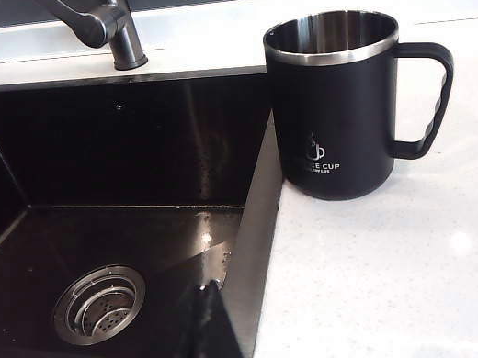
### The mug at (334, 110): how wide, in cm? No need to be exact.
11 centimeters

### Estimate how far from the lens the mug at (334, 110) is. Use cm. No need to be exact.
26 centimeters

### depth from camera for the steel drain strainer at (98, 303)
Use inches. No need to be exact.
18 inches

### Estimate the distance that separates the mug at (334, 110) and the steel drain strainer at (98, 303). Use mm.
348 millimeters

